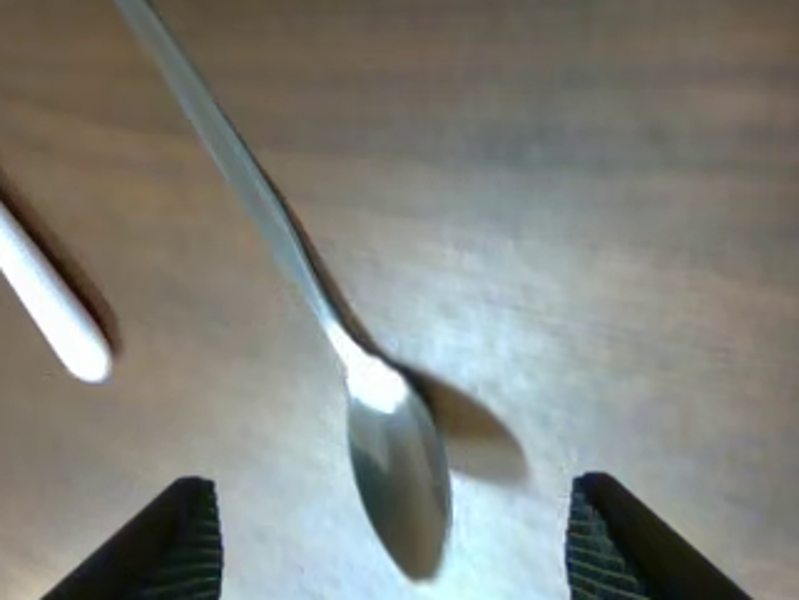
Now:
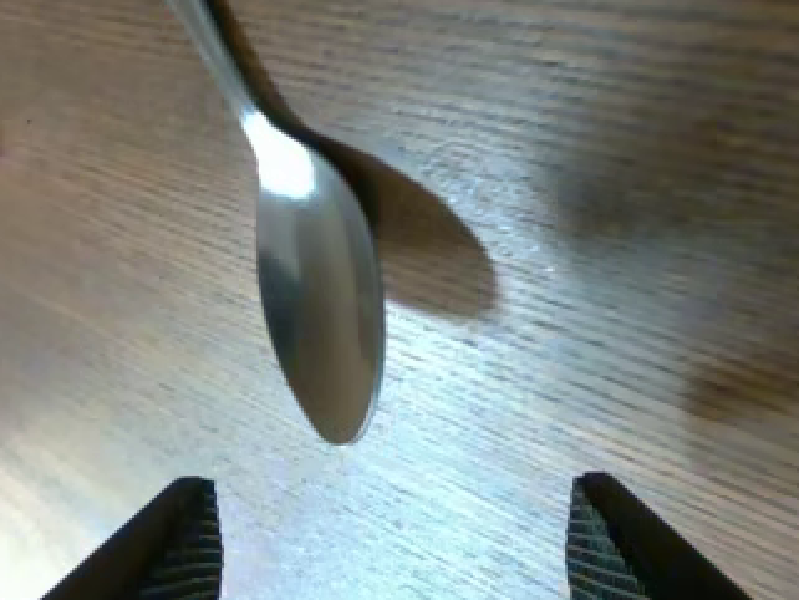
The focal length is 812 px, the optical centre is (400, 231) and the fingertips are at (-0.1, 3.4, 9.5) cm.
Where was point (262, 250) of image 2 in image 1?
[353, 438]
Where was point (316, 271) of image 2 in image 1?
[397, 454]
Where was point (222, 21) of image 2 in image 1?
[321, 277]
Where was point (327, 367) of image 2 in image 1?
[404, 521]
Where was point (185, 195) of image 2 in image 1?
[283, 389]
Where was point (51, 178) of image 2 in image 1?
[167, 371]
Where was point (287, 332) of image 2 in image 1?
[377, 500]
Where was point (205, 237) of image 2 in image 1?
[299, 420]
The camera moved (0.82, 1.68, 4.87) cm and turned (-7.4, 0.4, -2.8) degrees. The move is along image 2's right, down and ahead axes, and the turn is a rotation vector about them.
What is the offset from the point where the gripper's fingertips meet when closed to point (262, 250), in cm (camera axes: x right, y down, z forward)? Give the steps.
In image 1: (353, 438)
Lens distortion: small
Without the rotation = (353, 438) rotated by (7.4, -0.4, 2.8) degrees = (341, 327)
Shift in x = 341 − 262 = 79 px
Pixels from centre = 341 − 400 = -59 px
Depth = (focal length × move right − pixels from centre × move ahead) ÷ shift = (812 × 0.82 − (-59) × 4.87) ÷ 79 = (665.84 − (-287.33)) ÷ 79 = 953.17 ÷ 79 = 12.1 cm
Right of the camera = (x − centre x) × depth ÷ focal length = (262 − 400) × 12.1 ÷ 812 = -2.1 cm
Down from the camera = (y − centre y) × depth ÷ focal length = (250 − 231) × 12.1 ÷ 812 = 0.3 cm
From the fingertips = (right, down, depth) − fingertips = (-2.1, 0.3, 12.1) − (-0.1, 3.4, 9.5) = (-2.0, -3.1, 2.6) cm
Between the fingers? no
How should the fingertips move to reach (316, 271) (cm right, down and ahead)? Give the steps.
In image 1: (397, 454)
Lens distortion: small
Without the rotation = (397, 454) rotated by (7.4, -0.4, 2.8) degrees = (383, 344)
Shift in y = 344 − 271 = 73 px
Pixels from centre = 344 − 231 = 113 px
Depth = (focal length × move down − pixels from centre × move ahead) ÷ shift = (812 × 1.68 − 113 × 4.87) ÷ 73 = (1364.16 − 550.31) ÷ 73 = 813.85 ÷ 73 = 11.1 cm
Right of the camera = (x − centre x) × depth ÷ focal length = (316 − 400) × 11.1 ÷ 812 = -1.1 cm
Down from the camera = (y − centre y) × depth ÷ focal length = (271 − 231) × 11.1 ÷ 812 = 0.5 cm
From the fingertips = (right, down, depth) − fingertips = (-1.1, 0.5, 11.1) − (-0.1, 3.4, 9.5) = (-1.0, -2.9, 1.6) cm
Between the fingers? no
